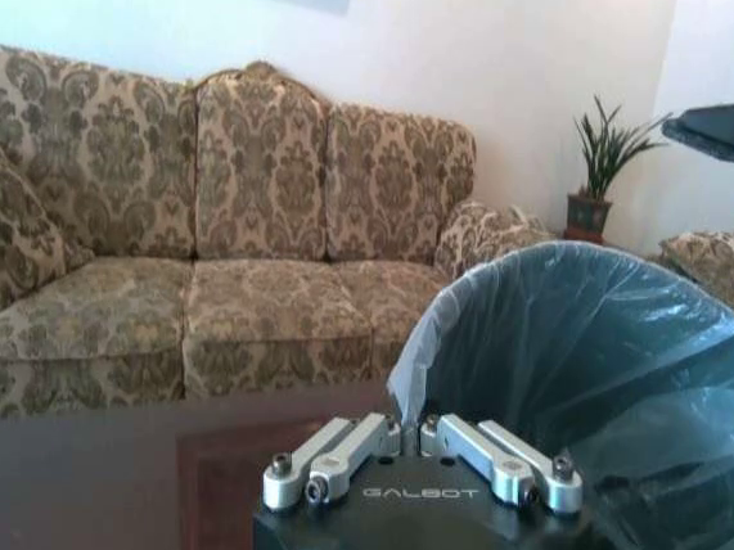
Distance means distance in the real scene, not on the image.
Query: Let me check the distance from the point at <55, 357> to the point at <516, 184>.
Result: The distance is about 2.32 m.
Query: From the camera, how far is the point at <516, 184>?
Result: Maybe 2.54 m.
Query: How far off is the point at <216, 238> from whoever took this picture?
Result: Looks like 1.69 m.
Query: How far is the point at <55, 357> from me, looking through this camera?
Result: I'd say 1.08 m.
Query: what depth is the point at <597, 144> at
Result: The camera is 2.44 m from the point at <597, 144>.
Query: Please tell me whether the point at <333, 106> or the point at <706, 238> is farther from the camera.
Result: The point at <333, 106> is further away.
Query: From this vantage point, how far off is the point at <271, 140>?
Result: The depth is 1.75 m.
